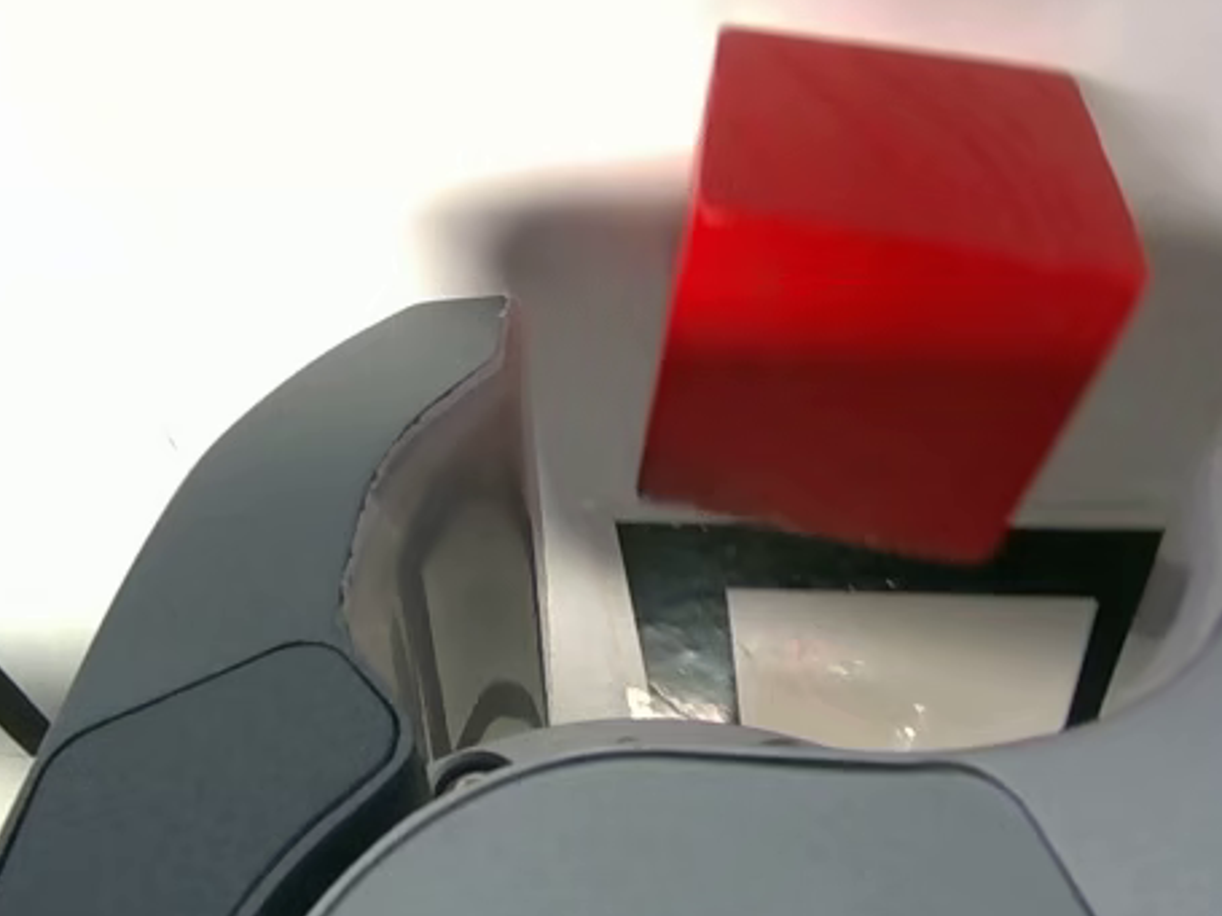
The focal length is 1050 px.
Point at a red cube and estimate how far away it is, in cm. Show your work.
Pixel: (887, 294)
Edge pixels: (679, 255), (1119, 339)
Size in the image = √((1119 - 679)² + (339 - 255)²) = 448 px
Actual size ≈ 4.0 cm
Depth = focal length · actual size / size in the image = 1050 · 4.0 / 448 = 9.4 cm
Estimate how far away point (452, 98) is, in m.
0.134
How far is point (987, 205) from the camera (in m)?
0.096
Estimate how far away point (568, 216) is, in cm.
14.3
